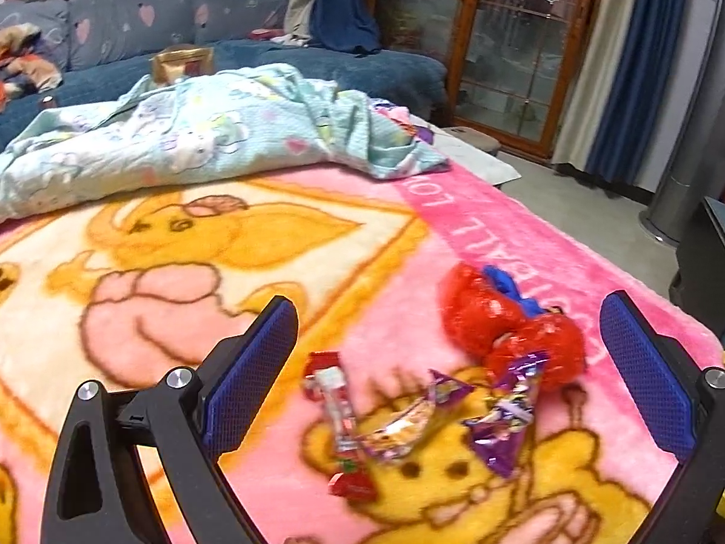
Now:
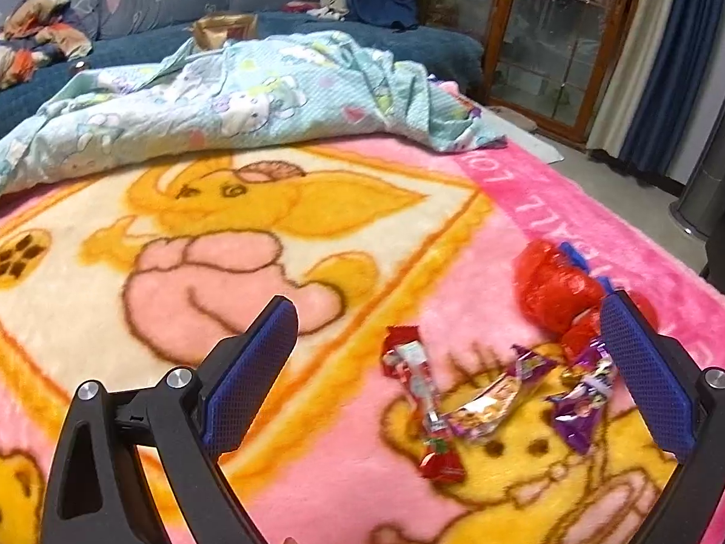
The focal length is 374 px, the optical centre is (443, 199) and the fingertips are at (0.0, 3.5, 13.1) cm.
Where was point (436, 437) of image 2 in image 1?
[344, 457]
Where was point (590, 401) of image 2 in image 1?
[508, 425]
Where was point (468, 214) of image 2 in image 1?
[402, 241]
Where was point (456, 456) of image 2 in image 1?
[366, 477]
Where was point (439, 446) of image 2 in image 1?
[348, 466]
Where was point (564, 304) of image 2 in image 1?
[481, 328]
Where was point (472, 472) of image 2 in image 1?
[387, 492]
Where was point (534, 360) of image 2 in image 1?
[449, 385]
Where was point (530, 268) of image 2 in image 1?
[452, 293]
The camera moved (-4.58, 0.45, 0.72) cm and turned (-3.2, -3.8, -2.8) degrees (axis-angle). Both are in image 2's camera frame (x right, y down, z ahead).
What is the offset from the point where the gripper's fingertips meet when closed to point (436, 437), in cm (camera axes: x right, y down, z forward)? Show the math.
Same point in image 1: (344, 457)
Lens distortion: too large to triangulate
Estimated depth ~ 16.6 cm
Right of the camera ~ -0.4 cm
Down from the camera ~ 12.4 cm
From the fingertips = (right, down, depth) - fingertips = (-0.4, 12.4, 16.6) - (0.0, 3.5, 13.1) = (-0.4, 8.9, 3.5) cm
Between the fingers? no
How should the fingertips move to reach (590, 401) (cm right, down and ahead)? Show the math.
Same point in image 1: (508, 425)
Lens distortion: too large to triangulate
Estimated depth ~ 19.7 cm
Right of the camera ~ 9.3 cm
Down from the camera ~ 12.7 cm
From the fingertips = (right, down, depth) - fingertips = (9.3, 12.7, 19.7) - (0.0, 3.5, 13.1) = (9.3, 9.2, 6.6) cm
Between the fingers? no
